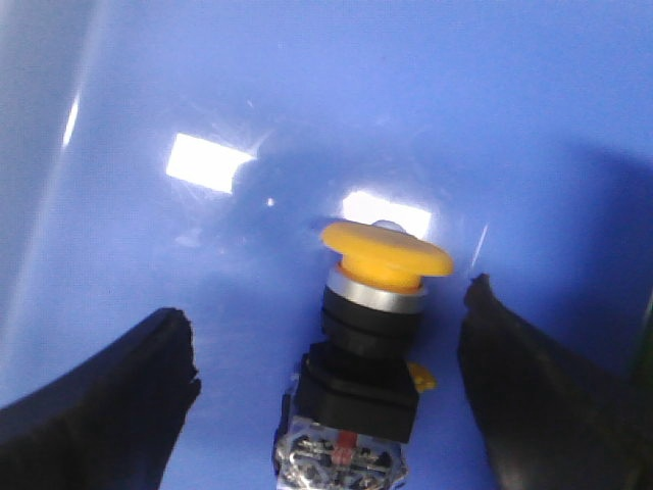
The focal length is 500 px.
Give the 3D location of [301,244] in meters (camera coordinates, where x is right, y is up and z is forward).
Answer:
(-0.009, -0.007, 0.165)

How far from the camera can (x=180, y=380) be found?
0.344ft

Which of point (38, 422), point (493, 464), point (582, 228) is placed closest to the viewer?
point (38, 422)

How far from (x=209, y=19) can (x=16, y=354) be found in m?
0.121

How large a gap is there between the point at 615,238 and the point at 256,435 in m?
0.137

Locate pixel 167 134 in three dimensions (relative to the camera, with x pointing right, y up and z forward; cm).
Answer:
(-5.1, 2.8, 16.0)

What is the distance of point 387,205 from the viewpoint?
165 millimetres

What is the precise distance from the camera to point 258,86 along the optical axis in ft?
0.528

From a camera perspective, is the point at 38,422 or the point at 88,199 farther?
the point at 88,199

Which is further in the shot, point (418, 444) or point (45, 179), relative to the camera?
point (418, 444)

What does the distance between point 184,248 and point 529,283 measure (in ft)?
0.376

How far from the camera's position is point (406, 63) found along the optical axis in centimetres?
16.3

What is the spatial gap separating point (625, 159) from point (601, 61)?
0.033 meters

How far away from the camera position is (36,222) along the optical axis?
152 mm

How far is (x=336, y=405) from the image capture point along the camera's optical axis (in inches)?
5.51

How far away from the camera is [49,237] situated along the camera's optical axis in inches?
6.17

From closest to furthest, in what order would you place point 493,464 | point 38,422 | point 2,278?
point 38,422 → point 493,464 → point 2,278

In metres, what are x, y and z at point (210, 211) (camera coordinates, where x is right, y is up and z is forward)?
(-0.038, 0.003, 0.162)

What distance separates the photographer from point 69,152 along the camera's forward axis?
0.155m

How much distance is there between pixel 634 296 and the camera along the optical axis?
0.169 meters

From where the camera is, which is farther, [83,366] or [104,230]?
[104,230]

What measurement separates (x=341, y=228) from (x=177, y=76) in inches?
2.82

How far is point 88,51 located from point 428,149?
109mm
